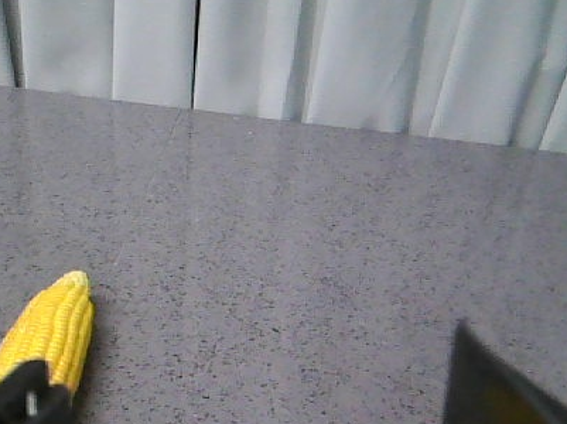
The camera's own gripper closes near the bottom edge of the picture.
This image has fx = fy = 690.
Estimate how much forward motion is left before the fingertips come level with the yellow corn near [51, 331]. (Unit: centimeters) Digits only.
24.2

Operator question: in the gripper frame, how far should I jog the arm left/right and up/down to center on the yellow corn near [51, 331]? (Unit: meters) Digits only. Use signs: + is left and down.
[0.110, 0.128]

